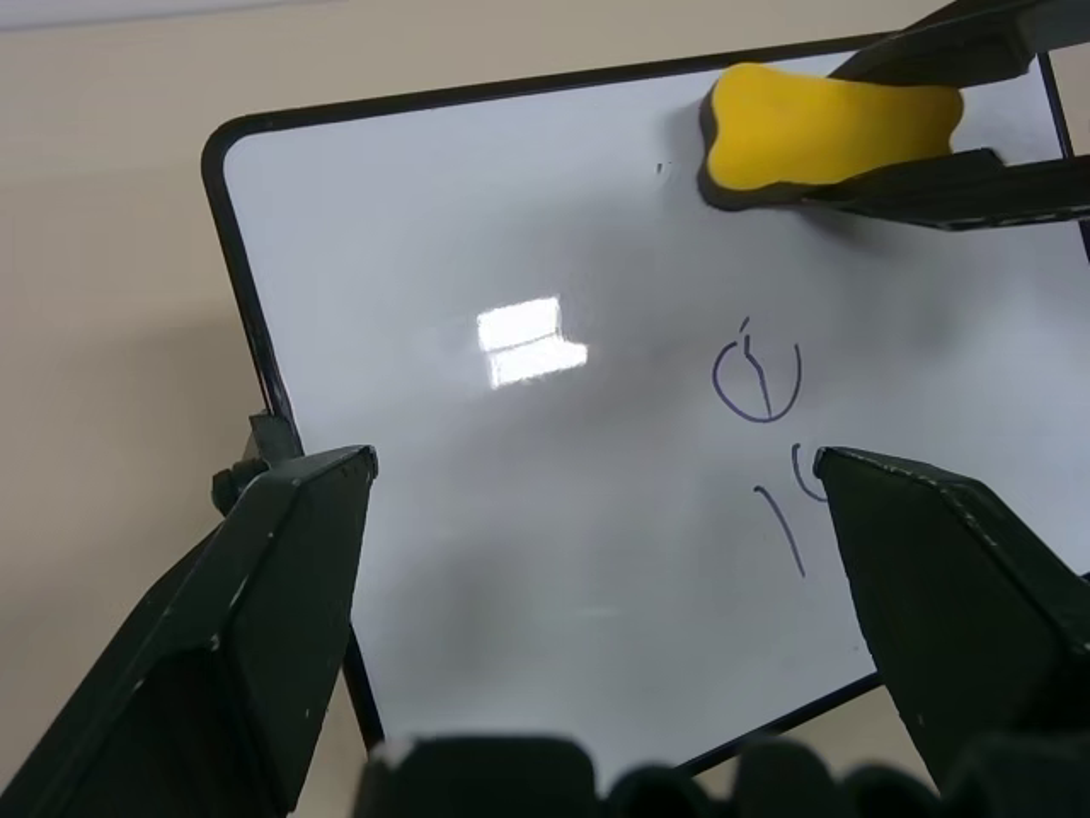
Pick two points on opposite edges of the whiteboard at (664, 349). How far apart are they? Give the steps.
Real span ≈ 19.4 cm
Opposite edges: (639, 81), (703, 753)
Span in pixels = √((703 − 639)² + (753 − 81)²) = 675 px
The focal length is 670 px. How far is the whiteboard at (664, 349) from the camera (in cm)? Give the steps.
Depth = focal length × real span ÷ span in pixels = 670 × 19.4 ÷ 675 = 19.3 cm
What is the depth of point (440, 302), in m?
0.17
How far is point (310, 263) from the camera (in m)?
0.16
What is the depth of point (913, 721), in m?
0.08
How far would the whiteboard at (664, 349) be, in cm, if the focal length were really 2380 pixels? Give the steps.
Depth = focal length × real span ÷ span in pixels = 2380 × 19.4 ÷ 675 = 68.4 cm
